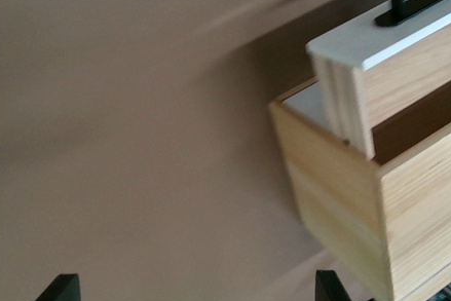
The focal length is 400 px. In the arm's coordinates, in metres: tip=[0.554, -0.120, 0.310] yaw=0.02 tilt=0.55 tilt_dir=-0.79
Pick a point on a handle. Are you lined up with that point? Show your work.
Handle: pixel (403, 10)
Spot straight below the gripper: (97, 65)
Offset right in the image ≈ 0.256 m
Offset up in the image ≈ 0.058 m
Image right, in the arm's axes = (cos(yaw), sin(yaw)) = (cos(0.02), sin(0.02)) = (1.000, 0.020)
Image up, in the arm's axes = (-sin(yaw), cos(yaw)) = (-0.020, 1.000)
Move = offset right × image right + offset up × image up = 0.256 × (1.000, 0.020) + 0.058 × (-0.020, 1.000) = (0.255, 0.063) m
Target = tip + move = (0.554, -0.120) + (0.255, 0.063) = (0.809, -0.057) m
Length of the move = √(0.255² + 0.063²) = 0.263 m
Lined up (within 0.02 m)? 0.263 ≥ 0.02, so no
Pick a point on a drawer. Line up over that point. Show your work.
Drawer: pixel (419, 211)
Spot straight below the gripper: (97, 65)
Offset right in the image ≈ 0.280 m
Offset up in the image ≈ -0.143 m
Image right, in the arm's axes = (cos(yaw), sin(yaw)) = (cos(0.02), sin(0.02)) = (1.000, 0.020)
Image up, in the arm's axes = (-sin(yaw), cos(yaw)) = (-0.020, 1.000)
Move = offset right × image right + offset up × image up = 0.280 × (1.000, 0.020) + (-0.143) × (-0.020, 1.000) = (0.283, -0.137) m
Target = tip + move = (0.554, -0.120) + (0.283, -0.137) = (0.837, -0.257) m
Length of the move = √(0.283² + (-0.137)²) = 0.314 m
Lined up already (within 0.02 m)? 0.314 ≥ 0.02, so no
